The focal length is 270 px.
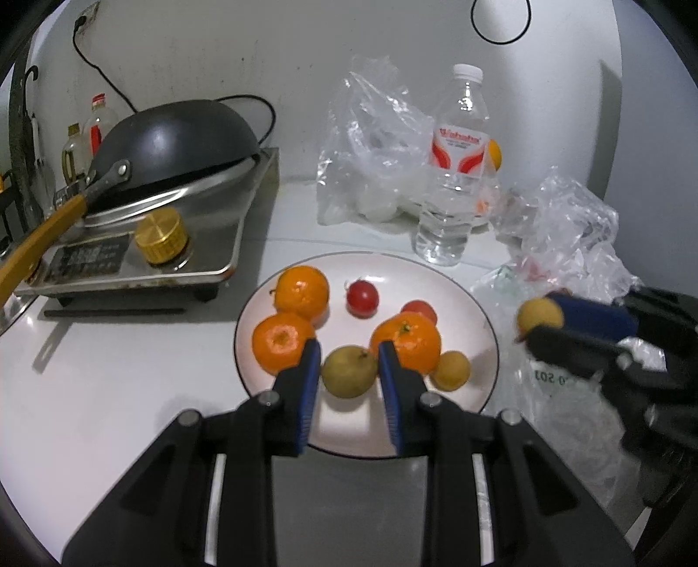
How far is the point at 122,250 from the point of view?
0.524 ft

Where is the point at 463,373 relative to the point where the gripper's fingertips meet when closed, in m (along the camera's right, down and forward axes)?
(0.071, 0.021, 0.015)

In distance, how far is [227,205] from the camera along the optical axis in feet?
0.688

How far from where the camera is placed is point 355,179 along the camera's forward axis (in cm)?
32.0

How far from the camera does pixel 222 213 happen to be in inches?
7.77

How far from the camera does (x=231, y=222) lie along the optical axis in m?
0.187

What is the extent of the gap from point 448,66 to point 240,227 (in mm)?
577

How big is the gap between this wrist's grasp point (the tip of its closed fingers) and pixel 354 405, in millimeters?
43

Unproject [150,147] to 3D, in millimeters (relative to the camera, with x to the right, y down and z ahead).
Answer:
(-227, -156, 218)

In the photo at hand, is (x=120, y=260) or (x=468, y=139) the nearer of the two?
(x=120, y=260)

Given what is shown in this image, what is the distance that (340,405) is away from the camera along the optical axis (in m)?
0.148

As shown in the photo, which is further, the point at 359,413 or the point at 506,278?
the point at 506,278

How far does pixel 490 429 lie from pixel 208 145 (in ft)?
1.196

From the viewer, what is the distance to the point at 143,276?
148mm

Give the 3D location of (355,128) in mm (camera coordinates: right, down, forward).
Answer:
(11, -189, 291)

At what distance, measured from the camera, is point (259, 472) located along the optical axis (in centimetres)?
4.7

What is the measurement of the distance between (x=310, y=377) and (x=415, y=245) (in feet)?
0.806

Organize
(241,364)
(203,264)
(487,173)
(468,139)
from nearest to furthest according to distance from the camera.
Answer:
1. (241,364)
2. (203,264)
3. (468,139)
4. (487,173)

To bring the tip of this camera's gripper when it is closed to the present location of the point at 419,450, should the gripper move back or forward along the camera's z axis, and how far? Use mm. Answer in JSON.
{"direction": "back", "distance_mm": 67}

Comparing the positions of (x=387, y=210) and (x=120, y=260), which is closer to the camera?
(x=120, y=260)

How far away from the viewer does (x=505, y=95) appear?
44.9 cm

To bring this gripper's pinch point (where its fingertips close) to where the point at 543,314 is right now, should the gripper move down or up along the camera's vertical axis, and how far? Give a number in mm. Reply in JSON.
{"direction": "up", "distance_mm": 20}

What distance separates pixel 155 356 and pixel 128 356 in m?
0.031

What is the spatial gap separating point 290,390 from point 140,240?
0.145 meters

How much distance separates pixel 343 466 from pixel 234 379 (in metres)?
0.093

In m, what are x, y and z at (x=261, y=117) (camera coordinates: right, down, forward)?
(-0.174, -0.339, 0.455)

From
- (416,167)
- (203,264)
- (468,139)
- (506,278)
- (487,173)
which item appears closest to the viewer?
(203,264)
